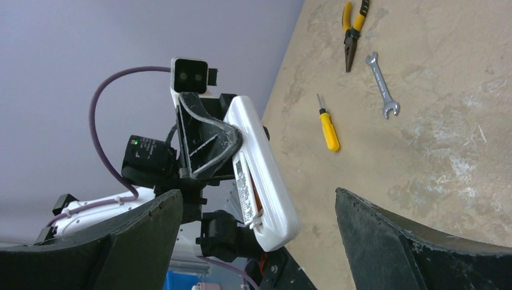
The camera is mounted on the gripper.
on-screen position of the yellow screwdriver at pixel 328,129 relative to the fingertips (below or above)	above
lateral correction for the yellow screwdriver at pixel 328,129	right
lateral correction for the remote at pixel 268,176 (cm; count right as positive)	0.8
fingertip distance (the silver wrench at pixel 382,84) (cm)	33.3
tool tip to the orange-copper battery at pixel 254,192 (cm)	5.3
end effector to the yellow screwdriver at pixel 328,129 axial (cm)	26.0
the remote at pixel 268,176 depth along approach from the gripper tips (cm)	3.6
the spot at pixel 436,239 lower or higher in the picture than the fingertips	lower
